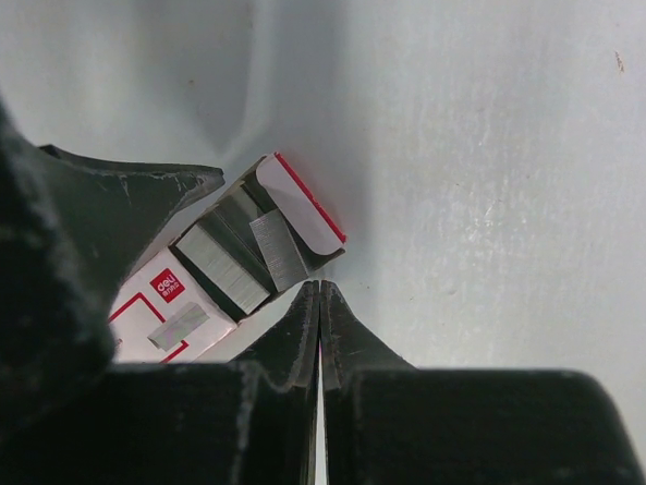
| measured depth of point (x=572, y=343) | 0.152 metres |
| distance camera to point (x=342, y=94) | 0.139 metres |
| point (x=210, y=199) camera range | 0.153 metres |
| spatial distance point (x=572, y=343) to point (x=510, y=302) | 0.028 metres |
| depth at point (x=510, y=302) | 0.151 metres |
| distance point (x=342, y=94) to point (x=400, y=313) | 0.080 metres |
